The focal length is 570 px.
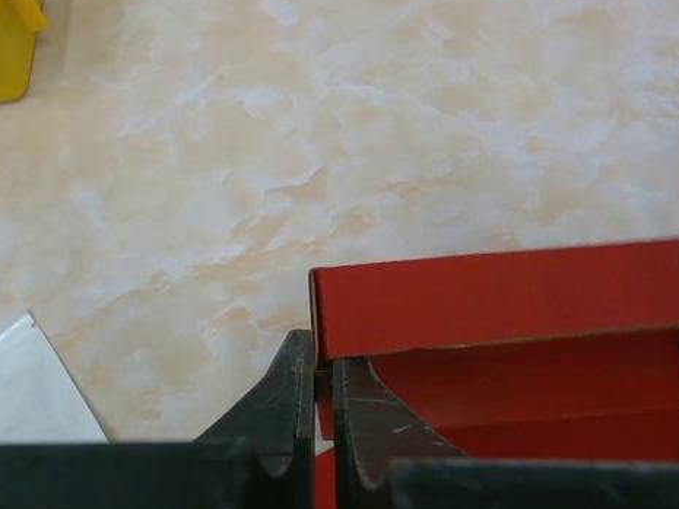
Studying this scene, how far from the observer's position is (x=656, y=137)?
24.5 centimetres

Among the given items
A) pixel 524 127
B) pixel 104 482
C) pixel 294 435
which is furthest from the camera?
pixel 524 127

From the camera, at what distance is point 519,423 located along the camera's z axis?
0.187m

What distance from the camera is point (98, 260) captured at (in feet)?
0.748

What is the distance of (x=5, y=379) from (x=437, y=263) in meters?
0.170

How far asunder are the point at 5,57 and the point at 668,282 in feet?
0.883

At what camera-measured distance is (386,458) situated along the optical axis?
0.230 feet

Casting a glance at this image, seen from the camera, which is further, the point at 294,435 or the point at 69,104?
the point at 69,104

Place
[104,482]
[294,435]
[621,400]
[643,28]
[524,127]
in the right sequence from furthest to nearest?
[643,28], [524,127], [621,400], [294,435], [104,482]

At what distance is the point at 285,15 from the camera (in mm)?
288

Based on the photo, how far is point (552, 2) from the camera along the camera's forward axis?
0.934 ft

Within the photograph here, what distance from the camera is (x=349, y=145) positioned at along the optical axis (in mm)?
250

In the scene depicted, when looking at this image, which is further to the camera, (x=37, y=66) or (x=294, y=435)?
(x=37, y=66)

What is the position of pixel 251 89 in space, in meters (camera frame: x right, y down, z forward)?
(-0.041, -0.077, 0.266)

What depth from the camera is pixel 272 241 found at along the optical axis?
22.9 centimetres

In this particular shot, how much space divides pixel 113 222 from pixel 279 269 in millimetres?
75

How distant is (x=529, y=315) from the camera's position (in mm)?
123

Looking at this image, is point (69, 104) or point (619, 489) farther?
point (69, 104)

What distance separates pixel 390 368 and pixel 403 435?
0.374ft

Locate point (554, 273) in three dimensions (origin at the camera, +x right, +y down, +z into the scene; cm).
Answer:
(4.8, 0.4, 12.8)

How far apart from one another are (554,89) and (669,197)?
68mm

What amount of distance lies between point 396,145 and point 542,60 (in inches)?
3.28

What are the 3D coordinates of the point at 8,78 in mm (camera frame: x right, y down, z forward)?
(-151, -81, 256)
